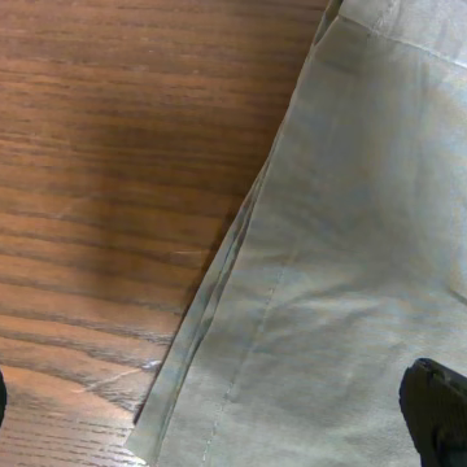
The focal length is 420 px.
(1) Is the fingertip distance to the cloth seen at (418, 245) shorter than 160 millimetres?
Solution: yes
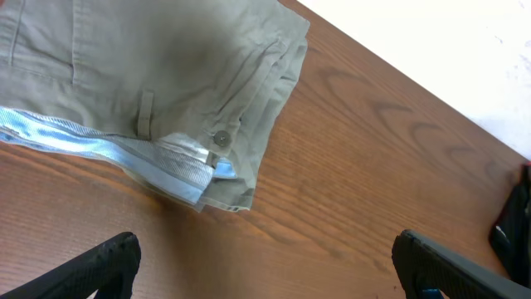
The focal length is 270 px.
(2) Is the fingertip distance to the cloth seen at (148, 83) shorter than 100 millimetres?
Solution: no
